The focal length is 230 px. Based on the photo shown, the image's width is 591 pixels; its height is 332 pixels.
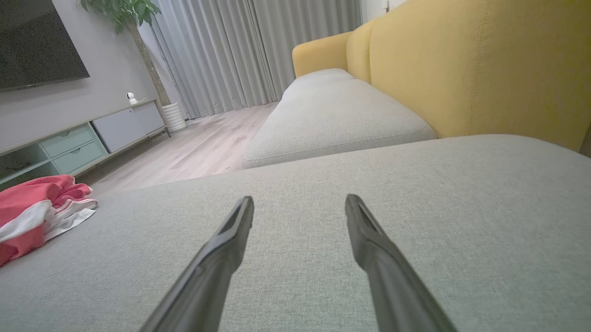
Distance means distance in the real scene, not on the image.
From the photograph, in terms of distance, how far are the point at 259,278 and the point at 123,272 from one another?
177mm

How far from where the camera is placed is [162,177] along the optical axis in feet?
5.478

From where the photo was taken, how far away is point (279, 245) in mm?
245

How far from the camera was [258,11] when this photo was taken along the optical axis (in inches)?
123.48

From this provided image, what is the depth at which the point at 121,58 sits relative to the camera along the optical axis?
2.724 metres

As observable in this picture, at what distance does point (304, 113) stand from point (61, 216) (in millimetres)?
698

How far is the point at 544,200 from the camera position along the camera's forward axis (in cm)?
22.6

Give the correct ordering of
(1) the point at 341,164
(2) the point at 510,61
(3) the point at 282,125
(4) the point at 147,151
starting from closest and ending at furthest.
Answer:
1. (1) the point at 341,164
2. (2) the point at 510,61
3. (3) the point at 282,125
4. (4) the point at 147,151

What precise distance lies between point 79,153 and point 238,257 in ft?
8.259

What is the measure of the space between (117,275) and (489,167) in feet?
1.612

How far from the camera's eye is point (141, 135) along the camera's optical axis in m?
2.493

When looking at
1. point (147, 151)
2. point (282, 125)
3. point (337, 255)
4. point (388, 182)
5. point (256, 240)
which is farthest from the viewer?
point (147, 151)

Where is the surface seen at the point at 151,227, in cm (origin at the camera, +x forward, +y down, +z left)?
(33.5, 6.4, 21.5)

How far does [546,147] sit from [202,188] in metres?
0.574

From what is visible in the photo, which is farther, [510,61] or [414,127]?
[414,127]

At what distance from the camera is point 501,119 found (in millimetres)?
489

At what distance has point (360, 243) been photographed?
0.083m

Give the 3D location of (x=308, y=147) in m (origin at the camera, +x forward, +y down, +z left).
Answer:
(0.614, -0.100, -0.035)

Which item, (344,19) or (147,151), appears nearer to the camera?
(147,151)

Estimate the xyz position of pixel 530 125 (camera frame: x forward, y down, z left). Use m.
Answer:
(0.485, -0.132, -0.526)

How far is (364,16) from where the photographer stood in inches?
110.33

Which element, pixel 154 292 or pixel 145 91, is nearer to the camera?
pixel 154 292

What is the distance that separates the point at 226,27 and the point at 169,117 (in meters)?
1.565
